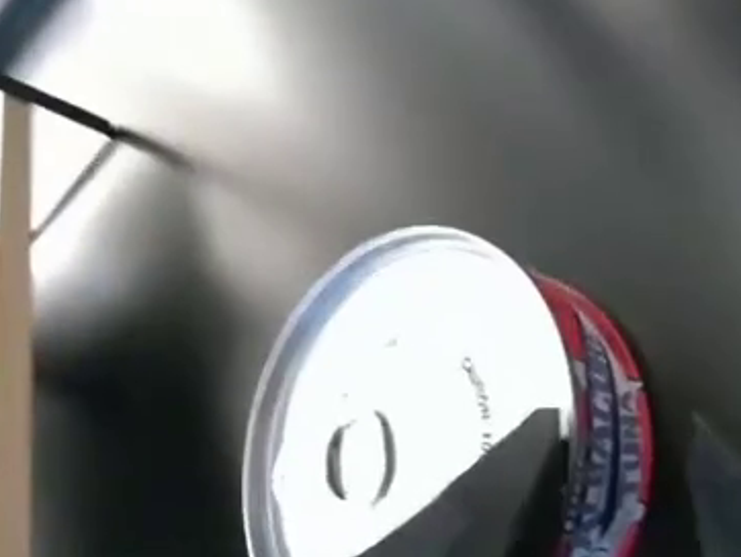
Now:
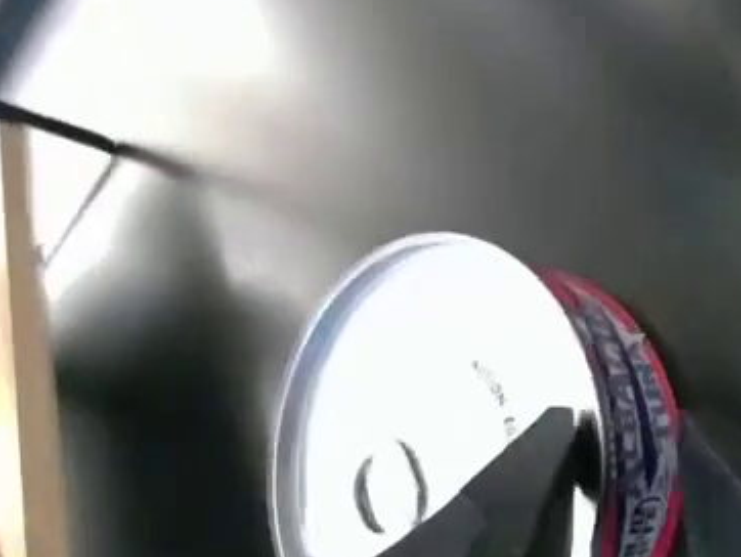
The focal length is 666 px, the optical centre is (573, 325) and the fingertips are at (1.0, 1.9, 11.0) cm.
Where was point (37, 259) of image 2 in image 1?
[28, 233]
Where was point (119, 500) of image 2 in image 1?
[87, 480]
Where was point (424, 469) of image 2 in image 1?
[394, 442]
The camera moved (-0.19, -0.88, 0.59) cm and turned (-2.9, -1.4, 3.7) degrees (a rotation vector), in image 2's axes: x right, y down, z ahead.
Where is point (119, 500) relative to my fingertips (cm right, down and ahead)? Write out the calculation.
In image 1: (87, 480)
Lens distortion: small
Without the rotation = (87, 480) rotated by (2.9, 1.4, -3.7) degrees = (126, 472)
Shift in y = 472 - 500 = -28 px
Pixels from centre = 472 - 325 = 147 px
Depth = (focal length * move down - pixels from centre * move ahead) / shift = (666 * (-0.88) - 147 * 0.59) / (-28) = (-586.08 - 86.73) / (-28) = -672.81 / (-28) = 24.0 cm
Right of the camera: about -16.6 cm
Down from the camera: about 6.4 cm
From the fingertips = (right, down, depth) - fingertips = (-16.6, 6.4, 24.0) - (1.0, 1.9, 11.0) = (-17.6, 4.5, 13.0) cm
Between the fingers? no
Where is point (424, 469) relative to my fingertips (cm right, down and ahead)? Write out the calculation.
In image 1: (394, 442)
Lens distortion: small
Without the rotation = (394, 442) rotated by (2.9, 1.4, -3.7) degrees = (419, 418)
Shift in y = 418 - 469 = -51 px
Pixels from centre = 418 - 325 = 93 px
Depth = (focal length * move down - pixels from centre * move ahead) / shift = (666 * (-0.88) - 93 * 0.59) / (-51) = (-586.08 - 54.87) / (-51) = -640.95 / (-51) = 12.6 cm
Right of the camera = (x - centre x) * depth / focal length = (424 - 573) * 12.6 / 666 = -2.8 cm
Down from the camera = (y - centre y) * depth / focal length = (469 - 325) * 12.6 / 666 = 2.7 cm
From the fingertips = (right, down, depth) - fingertips = (-2.8, 2.7, 12.6) - (1.0, 1.9, 11.0) = (-3.8, 0.8, 1.6) cm
Between the fingers? maybe
